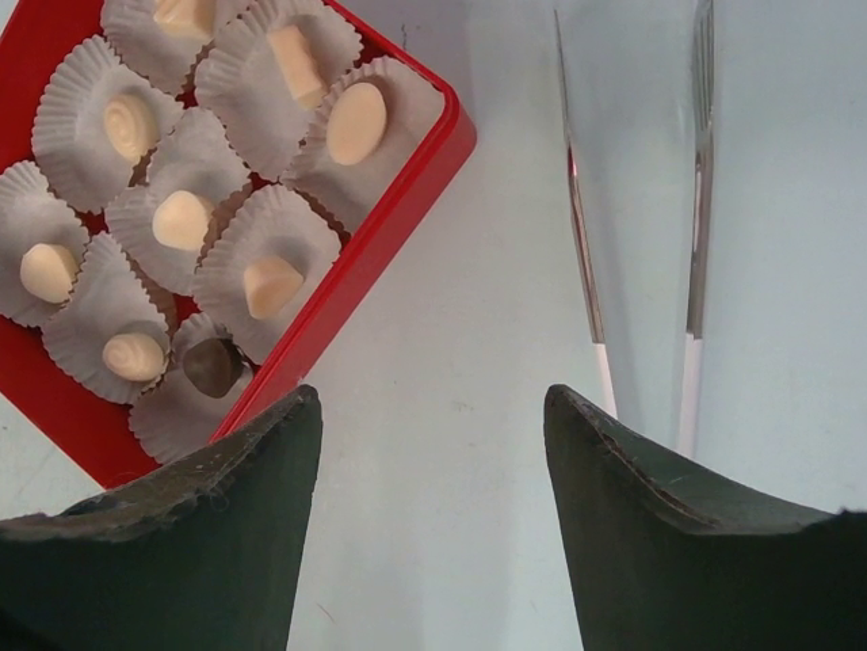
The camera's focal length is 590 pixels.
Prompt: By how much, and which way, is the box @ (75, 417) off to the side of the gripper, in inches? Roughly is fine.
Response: 7 inches left

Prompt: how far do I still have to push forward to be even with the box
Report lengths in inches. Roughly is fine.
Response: 3 inches

